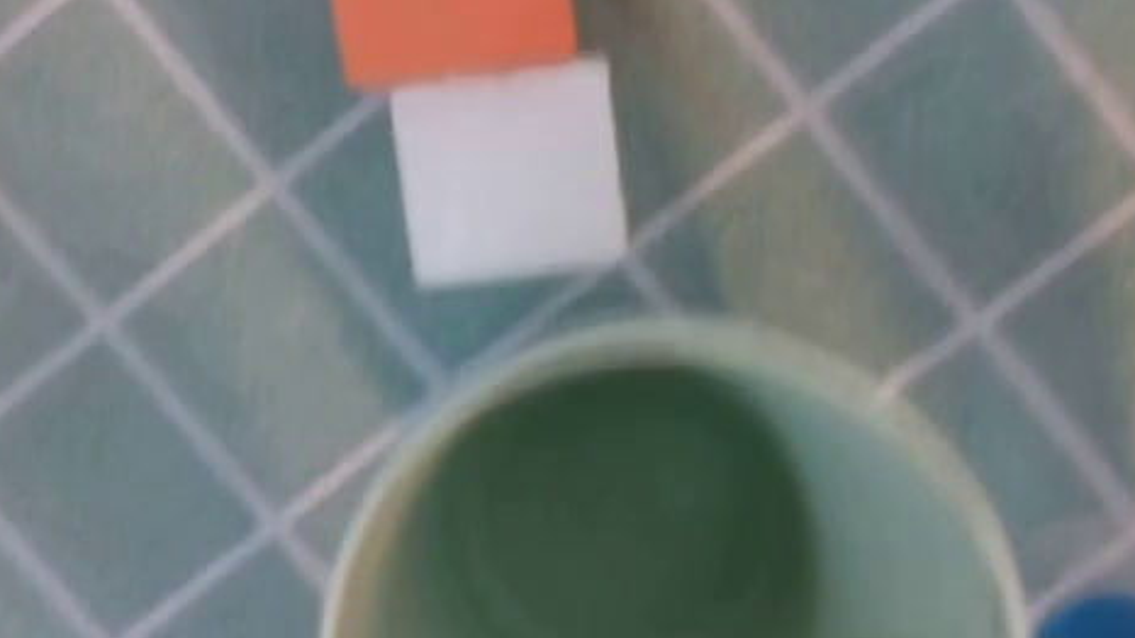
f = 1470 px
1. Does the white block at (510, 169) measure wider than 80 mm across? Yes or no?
No.
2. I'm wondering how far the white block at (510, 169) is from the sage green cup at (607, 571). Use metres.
0.076 m or so.
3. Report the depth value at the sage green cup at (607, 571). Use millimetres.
The camera is 260 mm from the sage green cup at (607, 571).
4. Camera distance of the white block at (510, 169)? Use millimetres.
Approximately 230 mm.
